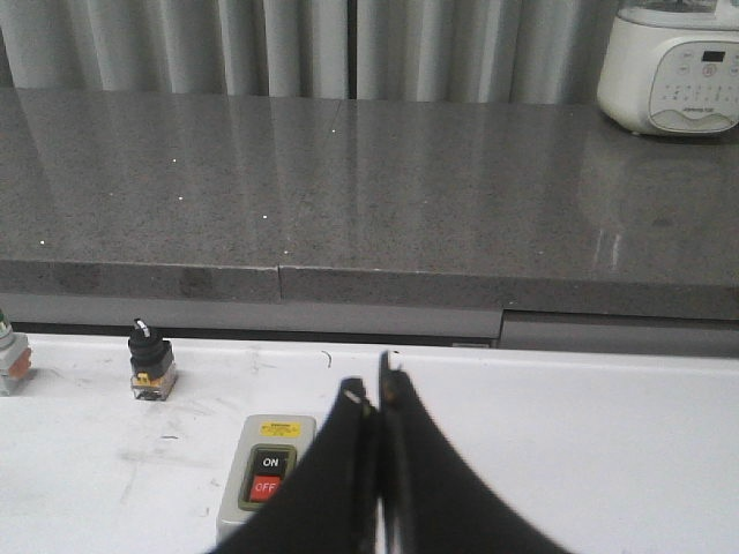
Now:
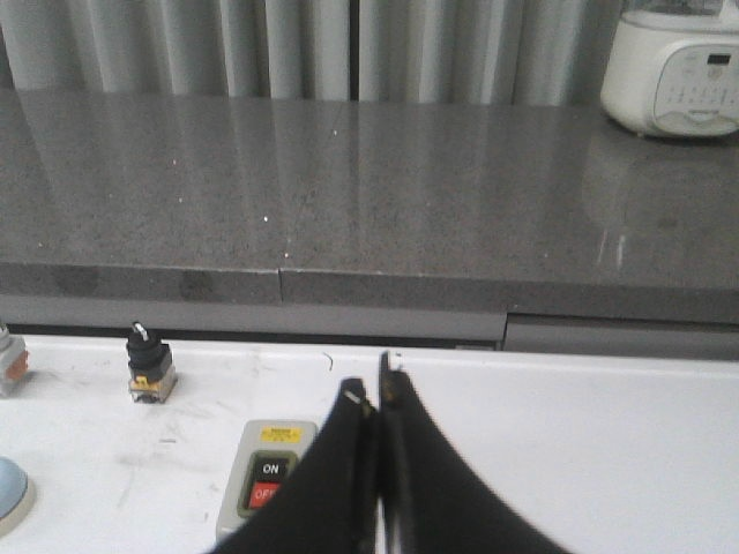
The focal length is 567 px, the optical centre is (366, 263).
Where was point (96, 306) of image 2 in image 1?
[97, 304]
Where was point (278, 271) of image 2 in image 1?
[278, 268]
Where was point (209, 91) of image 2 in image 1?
[208, 90]
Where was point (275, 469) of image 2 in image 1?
[275, 462]
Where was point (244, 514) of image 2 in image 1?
[244, 506]
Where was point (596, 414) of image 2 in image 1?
[591, 409]
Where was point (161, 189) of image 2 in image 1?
[160, 188]
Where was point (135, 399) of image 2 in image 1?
[137, 396]
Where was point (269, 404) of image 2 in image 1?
[269, 400]
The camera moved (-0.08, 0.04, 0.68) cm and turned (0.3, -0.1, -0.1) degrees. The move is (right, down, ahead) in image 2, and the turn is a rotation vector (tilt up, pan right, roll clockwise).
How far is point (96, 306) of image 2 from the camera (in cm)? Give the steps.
Match in image 1: (97, 304)
Lens distortion: small
With the camera's turn undone = (97, 304) rotated by (-0.3, 0.1, 0.1) degrees = (98, 306)
Shift in x = 98 − 96 = 2 px, too small to triangulate
Depth by eye ≈ 58.2 cm
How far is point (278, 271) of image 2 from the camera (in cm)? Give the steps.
Match in image 1: (278, 268)
Lens distortion: small
With the camera's turn undone = (278, 268) rotated by (-0.3, 0.1, 0.1) degrees = (279, 271)
Shift in x = 279 − 278 = 1 px, too small to triangulate
Depth by eye ≈ 53.7 cm
